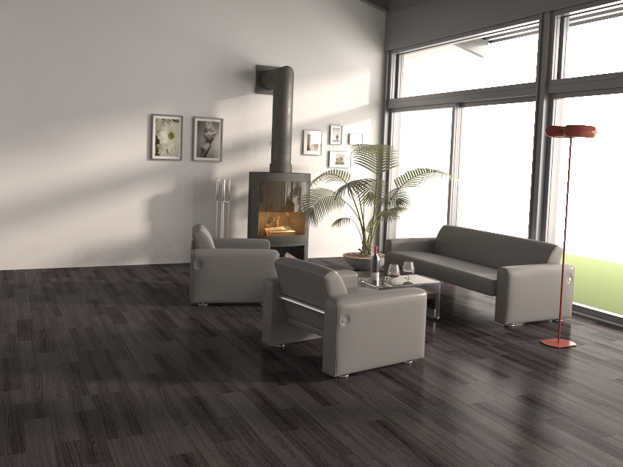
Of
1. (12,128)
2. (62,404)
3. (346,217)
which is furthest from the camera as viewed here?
(346,217)

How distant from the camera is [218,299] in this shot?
6255 millimetres

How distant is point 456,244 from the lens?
7.34 metres

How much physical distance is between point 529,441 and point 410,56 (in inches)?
288

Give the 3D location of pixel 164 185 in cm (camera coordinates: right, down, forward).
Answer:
(-189, -62, 840)

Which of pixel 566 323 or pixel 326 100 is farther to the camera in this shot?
pixel 326 100

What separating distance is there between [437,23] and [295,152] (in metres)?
2.60

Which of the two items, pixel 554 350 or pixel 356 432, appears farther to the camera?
pixel 554 350

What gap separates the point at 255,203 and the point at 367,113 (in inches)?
95.4

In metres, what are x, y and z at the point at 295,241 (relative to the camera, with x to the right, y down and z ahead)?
(-0.21, 0.10, 8.50)

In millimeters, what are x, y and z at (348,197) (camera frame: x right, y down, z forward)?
(548, -526, 9564)

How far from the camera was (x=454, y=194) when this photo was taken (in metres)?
8.32

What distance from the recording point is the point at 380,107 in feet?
31.5

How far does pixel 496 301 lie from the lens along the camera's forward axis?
5863mm

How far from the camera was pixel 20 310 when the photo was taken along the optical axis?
589 centimetres

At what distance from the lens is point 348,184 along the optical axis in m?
7.88

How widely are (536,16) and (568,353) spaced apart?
3703 mm

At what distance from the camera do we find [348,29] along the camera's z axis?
9.23 metres

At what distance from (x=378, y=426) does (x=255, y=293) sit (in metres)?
2.88

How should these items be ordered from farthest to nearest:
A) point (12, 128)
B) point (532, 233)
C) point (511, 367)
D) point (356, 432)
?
point (12, 128) > point (532, 233) > point (511, 367) > point (356, 432)

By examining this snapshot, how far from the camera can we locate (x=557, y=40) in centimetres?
659

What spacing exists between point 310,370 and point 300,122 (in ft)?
17.1

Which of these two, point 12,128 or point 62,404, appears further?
point 12,128
